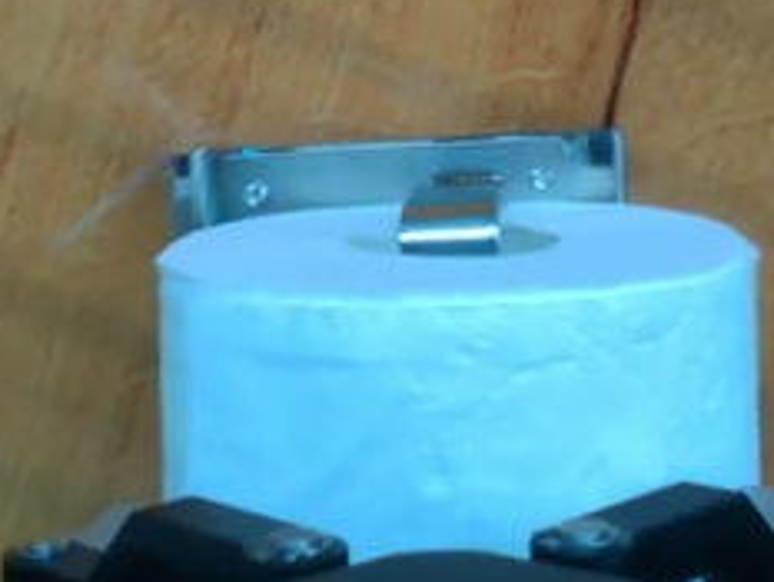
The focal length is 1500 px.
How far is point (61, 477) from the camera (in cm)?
34.1
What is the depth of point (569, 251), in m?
0.266
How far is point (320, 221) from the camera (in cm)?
31.1
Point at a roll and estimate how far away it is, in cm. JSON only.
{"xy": [423, 400], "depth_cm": 22.6}
